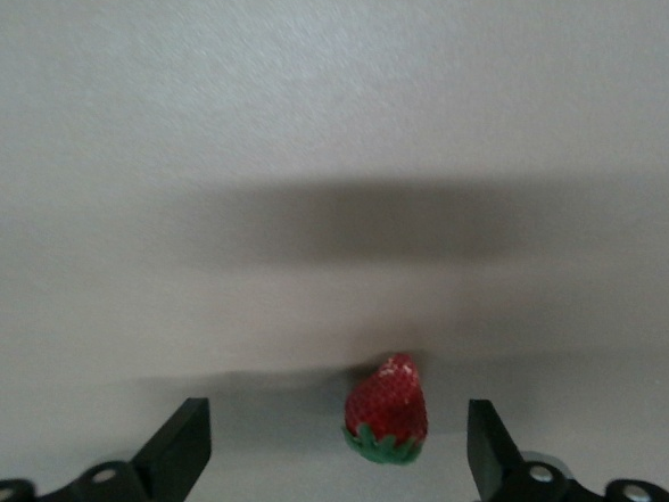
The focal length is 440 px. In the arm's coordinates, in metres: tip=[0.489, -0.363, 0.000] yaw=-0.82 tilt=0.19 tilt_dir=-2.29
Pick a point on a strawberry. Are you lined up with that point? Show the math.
Strawberry: pixel (385, 414)
Spot straight below the gripper: (339, 409)
Gap right in the picture ≈ 0.016 m
Gap up in the picture ≈ 0.008 m
Picture right, in the arm's axes = (cos(yaw), sin(yaw)) = (cos(-0.82), sin(-0.82)) = (0.682, -0.731)
Picture up, in the arm's axes = (-sin(yaw), cos(yaw)) = (0.731, 0.682)
Move = gap right × picture right + gap up × picture up = 0.016 × (0.682, -0.731) + 0.008 × (0.731, 0.682) = (0.017, -0.006) m
Goal = tip + move = (0.489, -0.363) + (0.017, -0.006) = (0.506, -0.369) m
Length of the move = √(0.017² + (-0.006)²) = 0.018 m
Lined up (within 0.02 m)? 0.018 < 0.02, so yes
